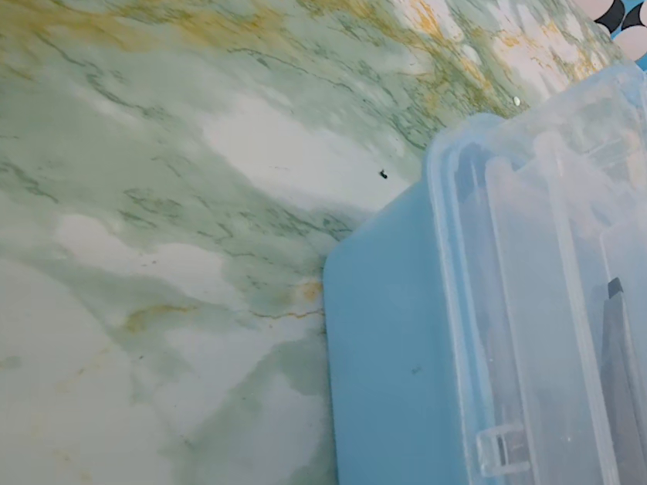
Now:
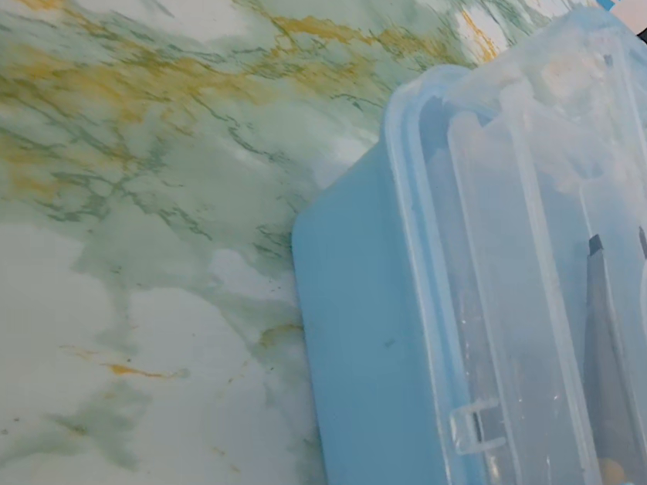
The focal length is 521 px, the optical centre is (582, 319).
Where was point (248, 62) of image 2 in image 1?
[117, 3]
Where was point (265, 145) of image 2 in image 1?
[139, 97]
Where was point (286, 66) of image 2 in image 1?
[168, 10]
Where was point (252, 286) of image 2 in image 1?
[116, 258]
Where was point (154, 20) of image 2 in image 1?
out of view
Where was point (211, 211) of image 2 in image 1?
[59, 168]
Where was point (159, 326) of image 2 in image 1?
out of view
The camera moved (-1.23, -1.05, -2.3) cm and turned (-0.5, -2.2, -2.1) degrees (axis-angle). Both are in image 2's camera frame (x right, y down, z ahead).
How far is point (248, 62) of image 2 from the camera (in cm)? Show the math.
Same point in image 1: (117, 3)
Lens distortion: small, but non-square pixels can throw off triangulation
Depth by eye ≈ 18.1 cm
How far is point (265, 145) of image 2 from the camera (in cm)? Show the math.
Same point in image 1: (139, 97)
Lens distortion: small, but non-square pixels can throw off triangulation
Depth by eye ≈ 17.8 cm
